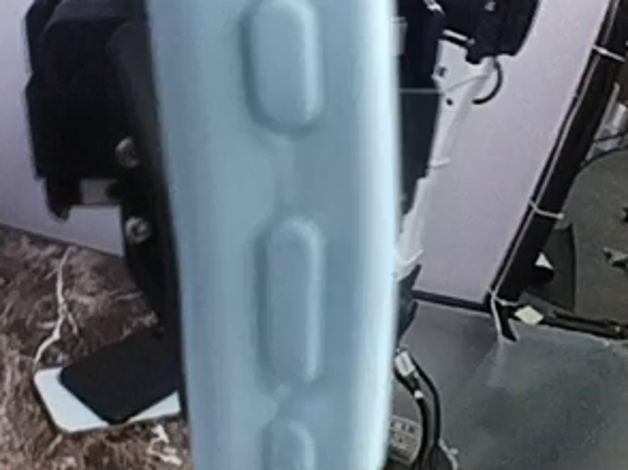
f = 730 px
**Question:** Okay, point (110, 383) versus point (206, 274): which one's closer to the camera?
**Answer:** point (206, 274)

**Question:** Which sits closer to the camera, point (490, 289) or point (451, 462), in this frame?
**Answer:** point (451, 462)

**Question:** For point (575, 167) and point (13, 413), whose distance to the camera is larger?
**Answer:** point (575, 167)

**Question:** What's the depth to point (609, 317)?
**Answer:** 302.4 centimetres

